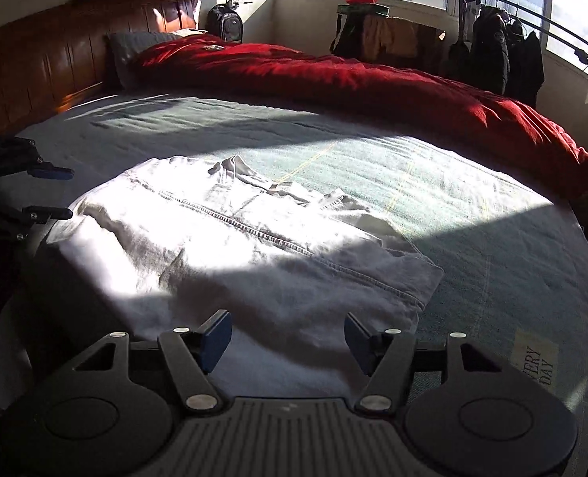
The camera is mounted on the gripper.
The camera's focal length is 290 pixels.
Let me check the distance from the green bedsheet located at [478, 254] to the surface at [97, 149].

74.0 centimeters

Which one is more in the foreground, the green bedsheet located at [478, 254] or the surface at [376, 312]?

the surface at [376, 312]

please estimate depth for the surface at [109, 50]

102.3 centimeters

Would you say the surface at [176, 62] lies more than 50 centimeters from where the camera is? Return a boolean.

true

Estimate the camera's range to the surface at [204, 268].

26.9 centimeters

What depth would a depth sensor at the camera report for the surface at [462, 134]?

59.8 centimeters

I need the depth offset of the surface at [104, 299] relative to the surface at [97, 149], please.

-28.9 centimeters

